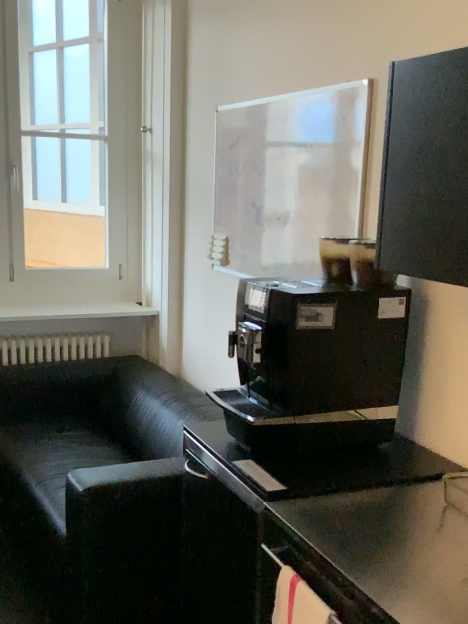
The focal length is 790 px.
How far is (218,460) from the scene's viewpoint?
219cm

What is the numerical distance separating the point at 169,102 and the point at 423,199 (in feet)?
8.48

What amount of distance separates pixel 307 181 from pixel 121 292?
2.03 m

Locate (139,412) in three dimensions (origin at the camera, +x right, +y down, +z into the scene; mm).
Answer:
(-418, 445, 3466)

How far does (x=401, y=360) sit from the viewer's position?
2.21 meters

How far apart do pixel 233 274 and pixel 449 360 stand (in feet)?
4.92

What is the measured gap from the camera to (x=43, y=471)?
3216 millimetres

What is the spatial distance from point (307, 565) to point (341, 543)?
101mm

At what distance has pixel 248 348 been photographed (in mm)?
2136

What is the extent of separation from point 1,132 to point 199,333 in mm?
1511

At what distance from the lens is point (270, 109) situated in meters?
3.02

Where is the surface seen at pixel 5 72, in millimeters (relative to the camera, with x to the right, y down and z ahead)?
(-1190, -1245, 4126)

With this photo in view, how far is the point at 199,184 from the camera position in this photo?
380cm

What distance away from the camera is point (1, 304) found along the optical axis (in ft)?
14.0

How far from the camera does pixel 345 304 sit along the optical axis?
2.07m

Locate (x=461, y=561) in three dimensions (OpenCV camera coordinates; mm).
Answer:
(450, 495, 1550)

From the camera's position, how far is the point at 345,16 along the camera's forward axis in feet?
8.27
